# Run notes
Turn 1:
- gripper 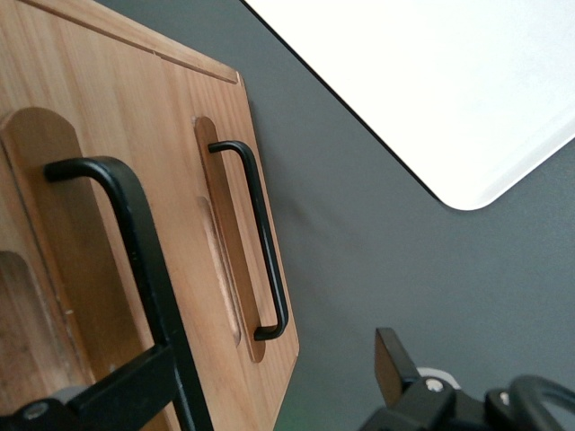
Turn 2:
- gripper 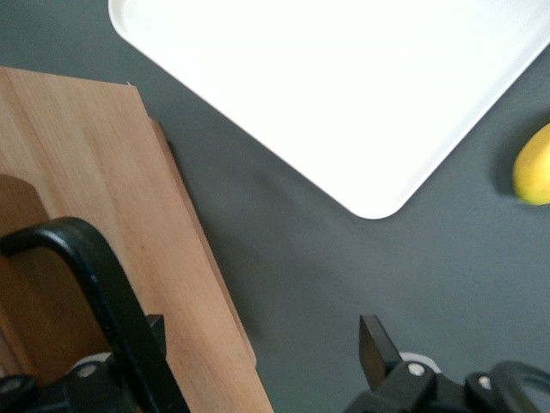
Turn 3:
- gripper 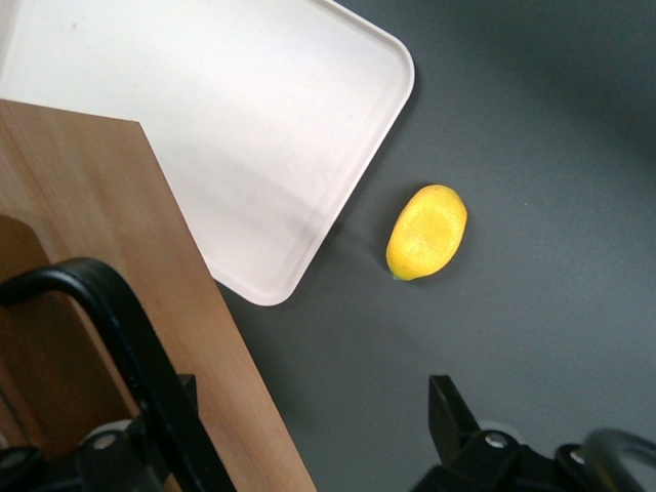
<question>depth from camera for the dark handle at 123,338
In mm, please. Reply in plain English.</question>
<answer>Along the camera's viewing axis, the dark handle at 123,338 is 104 mm out.</answer>
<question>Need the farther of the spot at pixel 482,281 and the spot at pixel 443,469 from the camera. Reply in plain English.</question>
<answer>Of the spot at pixel 482,281 and the spot at pixel 443,469, the one farther from the camera is the spot at pixel 482,281.</answer>
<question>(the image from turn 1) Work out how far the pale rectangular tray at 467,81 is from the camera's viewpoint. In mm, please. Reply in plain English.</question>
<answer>Seen from the camera, the pale rectangular tray at 467,81 lies at a depth of 325 mm.</answer>
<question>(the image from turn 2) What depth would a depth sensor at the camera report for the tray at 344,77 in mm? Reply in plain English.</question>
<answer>Relative to the camera, the tray at 344,77 sits at a depth of 316 mm.</answer>
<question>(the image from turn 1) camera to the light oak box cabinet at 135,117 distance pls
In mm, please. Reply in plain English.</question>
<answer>The range from the camera to the light oak box cabinet at 135,117 is 189 mm.</answer>
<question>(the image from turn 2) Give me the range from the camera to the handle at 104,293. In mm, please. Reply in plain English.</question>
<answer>Along the camera's viewing axis, the handle at 104,293 is 103 mm out.</answer>
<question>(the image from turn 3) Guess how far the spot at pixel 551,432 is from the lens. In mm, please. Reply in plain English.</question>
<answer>The spot at pixel 551,432 appears at a camera distance of 374 mm.</answer>
